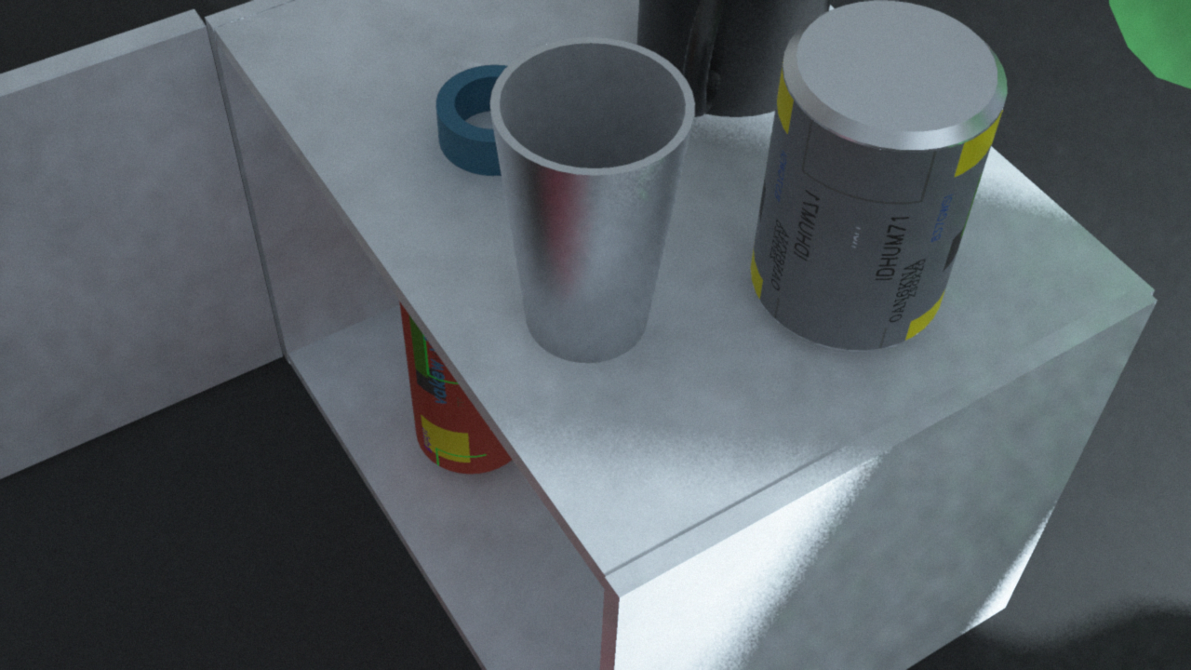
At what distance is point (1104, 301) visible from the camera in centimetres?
56.0

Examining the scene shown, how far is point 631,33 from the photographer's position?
0.655m

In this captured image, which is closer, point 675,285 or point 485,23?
point 675,285

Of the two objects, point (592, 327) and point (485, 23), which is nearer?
point (592, 327)

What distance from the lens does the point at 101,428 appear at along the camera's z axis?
0.797m

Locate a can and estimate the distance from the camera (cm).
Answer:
(872,171), 46.6 cm

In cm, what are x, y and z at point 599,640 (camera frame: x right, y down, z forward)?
(0.2, 15.2, 72.1)

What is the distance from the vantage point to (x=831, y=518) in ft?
1.732

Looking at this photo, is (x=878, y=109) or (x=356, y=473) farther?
(x=356, y=473)

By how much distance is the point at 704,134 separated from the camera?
61.4 cm

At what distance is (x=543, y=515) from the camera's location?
0.767m

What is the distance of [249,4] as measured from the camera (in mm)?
661

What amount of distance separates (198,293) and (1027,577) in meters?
0.462

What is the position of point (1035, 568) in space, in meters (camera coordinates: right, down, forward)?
(0.232, 0.123, 0.764)

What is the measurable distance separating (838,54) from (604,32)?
7.75 inches

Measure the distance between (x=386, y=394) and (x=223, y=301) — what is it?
104 millimetres

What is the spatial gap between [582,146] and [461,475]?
309mm

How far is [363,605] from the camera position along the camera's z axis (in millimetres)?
741

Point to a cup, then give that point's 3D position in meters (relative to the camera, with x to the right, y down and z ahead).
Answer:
(590,214), at (-0.002, -0.038, 0.462)
